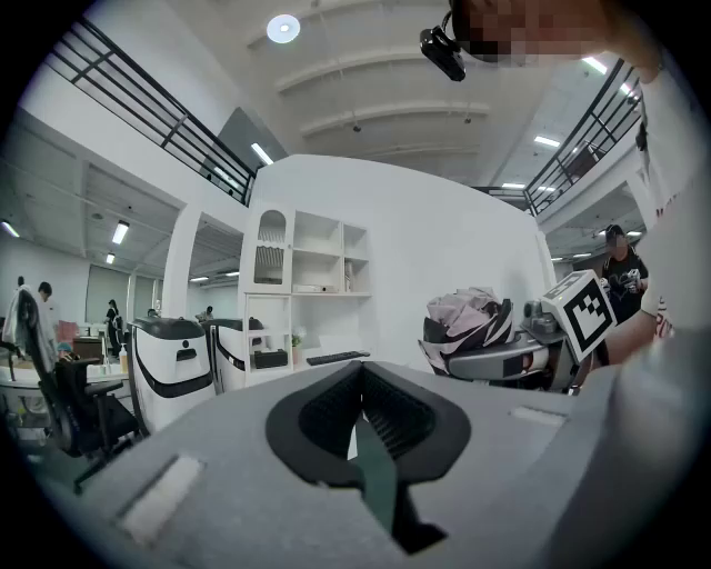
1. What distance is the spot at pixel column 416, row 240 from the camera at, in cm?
152.8 centimeters.
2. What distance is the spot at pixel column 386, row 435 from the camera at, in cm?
7.6 centimeters.
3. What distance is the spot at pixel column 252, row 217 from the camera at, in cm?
97.0 centimeters.
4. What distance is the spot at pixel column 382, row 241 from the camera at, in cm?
156.8 centimeters.
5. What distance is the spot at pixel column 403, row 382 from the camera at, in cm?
7.9 centimeters.
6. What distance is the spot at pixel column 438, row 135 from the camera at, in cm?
351.8 centimeters.
